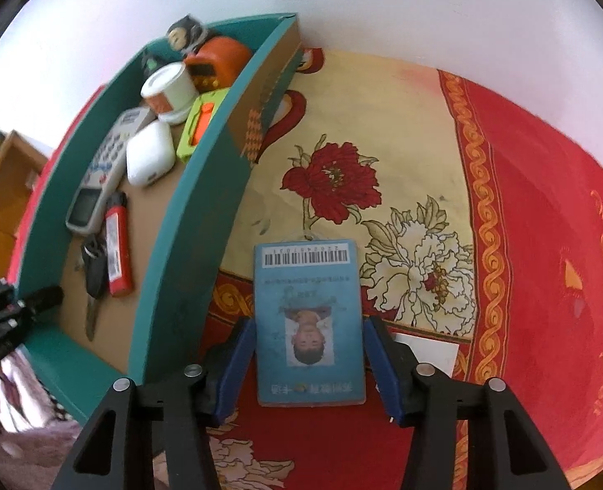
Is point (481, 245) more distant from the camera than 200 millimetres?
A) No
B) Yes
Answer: A
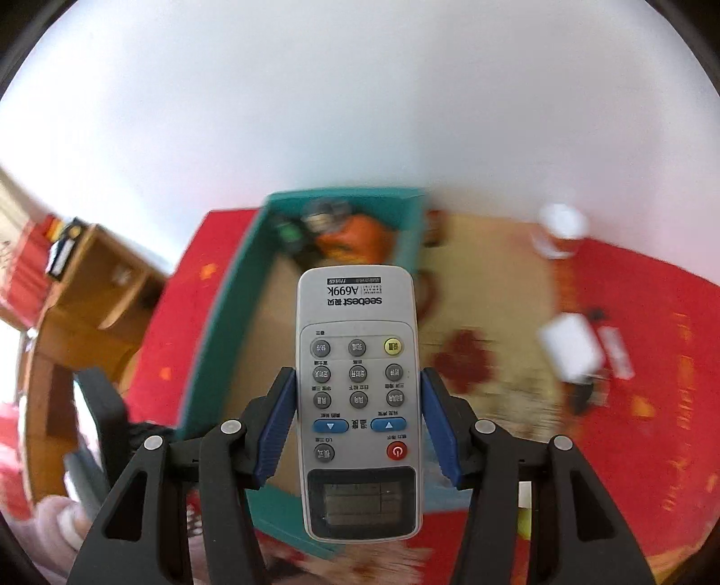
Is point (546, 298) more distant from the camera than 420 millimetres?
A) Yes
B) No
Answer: B
